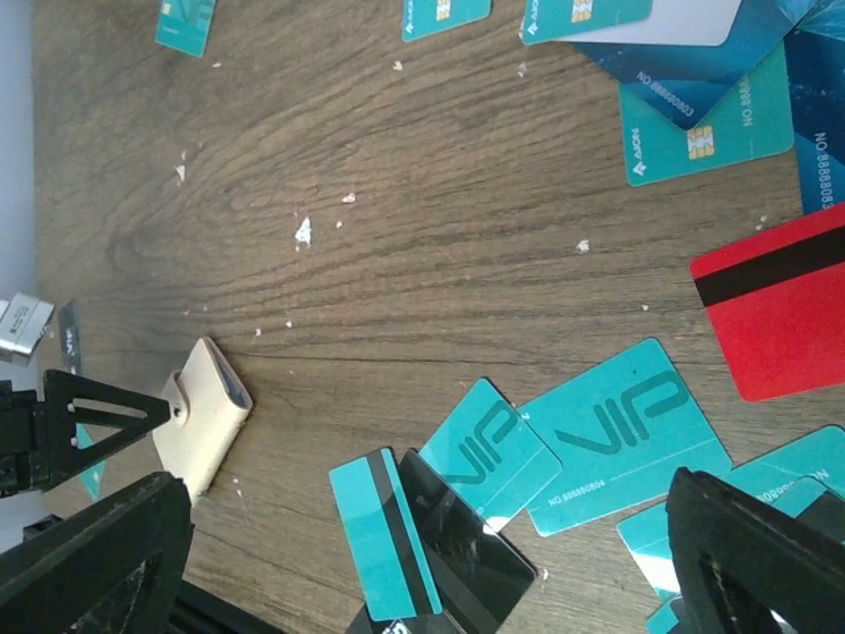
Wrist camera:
If the camera were level and pointing due south, would the red card seen at (779, 304) be toward the east or west?
Answer: West.
If I tell someone to run a cable straight from the camera to one object, which needs less cable, the teal striped card seen at (376, 528) or the red card seen at (779, 304)?
Answer: The red card.
If you cropped rows off the bottom of the photo one at a time, which of the black card seen at (462, 548) or the red card seen at (779, 304) would disappear first?
Answer: The black card.
A robot computes the horizontal offset from the red card seen at (779, 304) to the black card seen at (462, 548) in image pixels, with x increasing rightward. Is that offset positive or negative?
Answer: Negative.
Suppose the gripper picks items starting from the bottom of the frame and working up. Which of the black card seen at (462, 548) or the teal VIP cards seen at (621, 436) does it pick first?
Answer: The black card.
Someone who gets it wrong says the teal VIP cards seen at (621, 436) is on which side of the gripper in the camera view, left or right?
Answer: Left.
